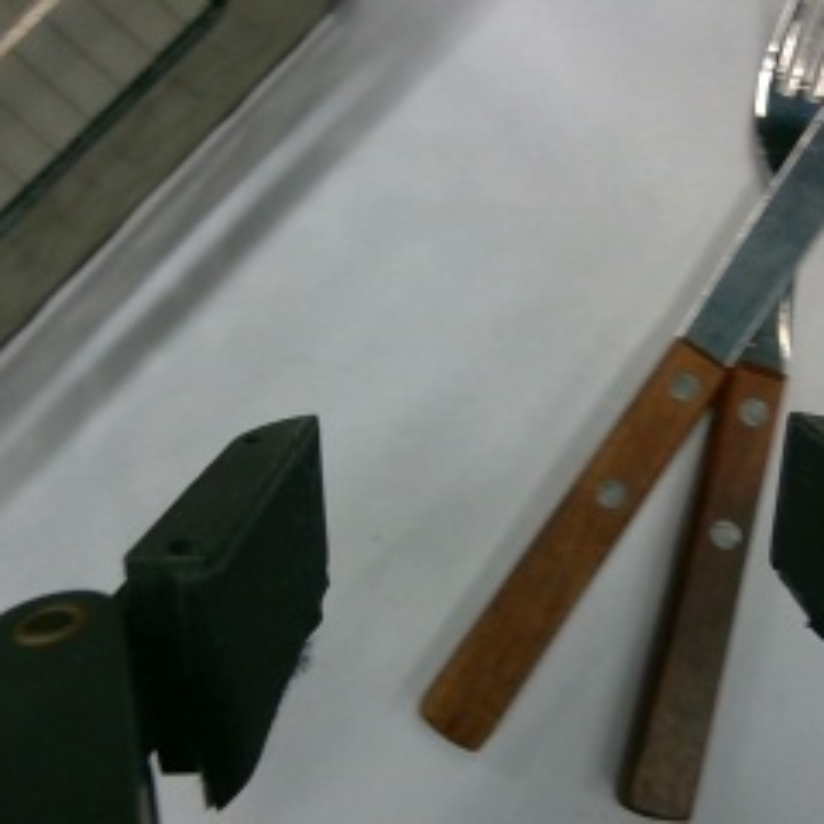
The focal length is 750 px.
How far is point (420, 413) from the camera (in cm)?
16.8
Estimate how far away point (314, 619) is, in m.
0.09
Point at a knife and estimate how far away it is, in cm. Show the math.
Pixel: (678, 437)
Opposite edges: (666, 352), (720, 388)
Size in pixels = √((720 − 666)² + (388 − 352)²) = 65 px
Actual size ≈ 1.4 cm
Distance from the camera = focal length × actual size / size in pixels = 750 × 1.4 / 65 = 16.2 cm
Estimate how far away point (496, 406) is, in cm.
16.8
